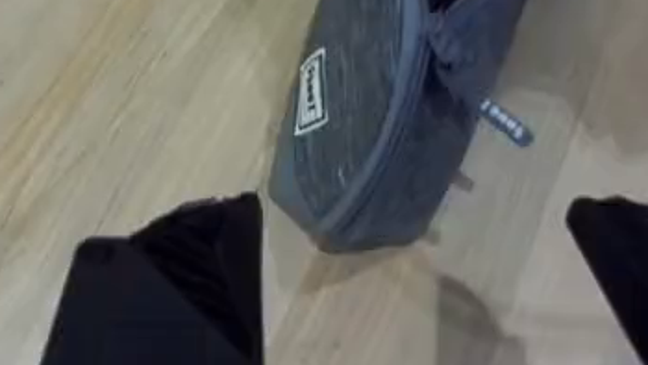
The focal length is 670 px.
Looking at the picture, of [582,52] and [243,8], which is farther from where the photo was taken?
[582,52]

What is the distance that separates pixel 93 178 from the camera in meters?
0.313

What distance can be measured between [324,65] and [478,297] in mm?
129

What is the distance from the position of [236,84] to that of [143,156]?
0.061m

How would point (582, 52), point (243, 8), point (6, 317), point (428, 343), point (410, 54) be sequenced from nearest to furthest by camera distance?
point (410, 54) < point (6, 317) < point (428, 343) < point (243, 8) < point (582, 52)

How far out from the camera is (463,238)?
0.334m

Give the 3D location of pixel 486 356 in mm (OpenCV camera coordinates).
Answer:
(72, 78, 314)

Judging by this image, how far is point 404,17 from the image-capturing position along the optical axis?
260 millimetres

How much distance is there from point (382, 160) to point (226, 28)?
141 mm

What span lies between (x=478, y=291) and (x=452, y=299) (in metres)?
0.013

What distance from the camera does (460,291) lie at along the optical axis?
0.323 meters

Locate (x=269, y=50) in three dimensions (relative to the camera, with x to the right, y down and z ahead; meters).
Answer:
(-0.029, -0.070, 0.355)

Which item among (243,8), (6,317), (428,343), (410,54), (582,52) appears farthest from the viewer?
(582,52)

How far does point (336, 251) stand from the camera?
31.8cm

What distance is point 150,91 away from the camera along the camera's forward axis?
1.100 feet

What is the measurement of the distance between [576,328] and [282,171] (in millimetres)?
155

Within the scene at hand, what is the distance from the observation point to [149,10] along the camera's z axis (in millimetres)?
352

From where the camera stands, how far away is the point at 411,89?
25.7cm

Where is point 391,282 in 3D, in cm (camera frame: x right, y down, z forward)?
(3.1, 4.6, 31.9)

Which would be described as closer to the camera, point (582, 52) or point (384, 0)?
point (384, 0)

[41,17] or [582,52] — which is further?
[582,52]

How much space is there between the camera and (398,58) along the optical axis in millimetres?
256
